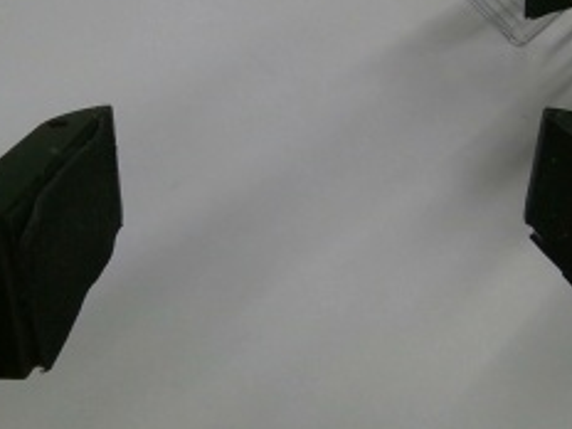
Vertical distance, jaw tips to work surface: 132 mm
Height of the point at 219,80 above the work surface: 0 mm
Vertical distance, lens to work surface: 227 mm
